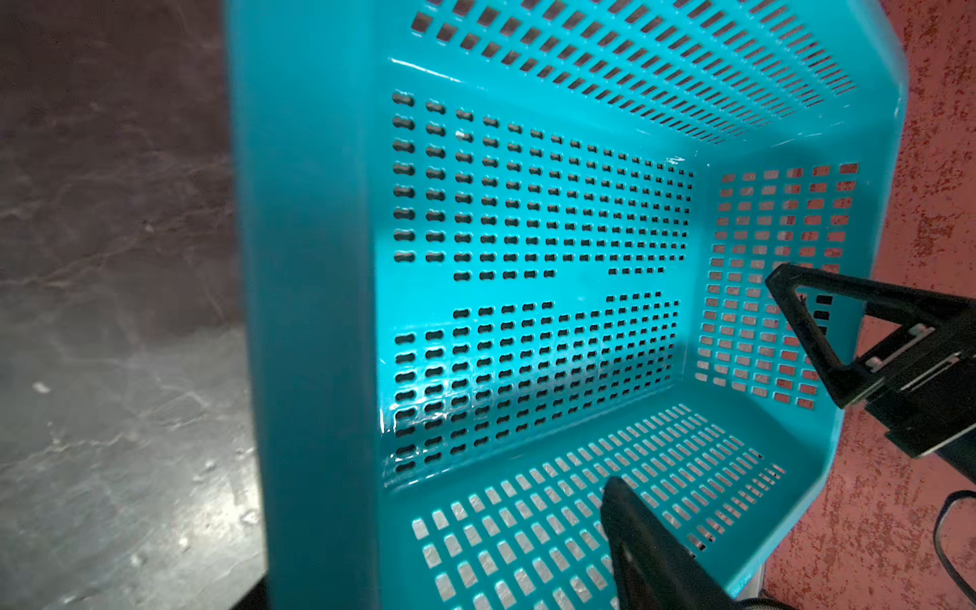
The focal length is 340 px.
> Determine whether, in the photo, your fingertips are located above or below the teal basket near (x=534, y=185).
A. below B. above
A. below
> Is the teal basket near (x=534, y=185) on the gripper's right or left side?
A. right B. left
A. right
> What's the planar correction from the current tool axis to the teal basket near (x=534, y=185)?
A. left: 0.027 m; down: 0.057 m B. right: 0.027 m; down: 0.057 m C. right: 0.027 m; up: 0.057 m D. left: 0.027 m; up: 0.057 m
C. right: 0.027 m; up: 0.057 m
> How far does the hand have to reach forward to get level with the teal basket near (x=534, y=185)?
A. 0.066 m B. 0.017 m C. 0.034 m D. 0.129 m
D. 0.129 m
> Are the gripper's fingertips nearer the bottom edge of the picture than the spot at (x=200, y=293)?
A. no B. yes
B. yes
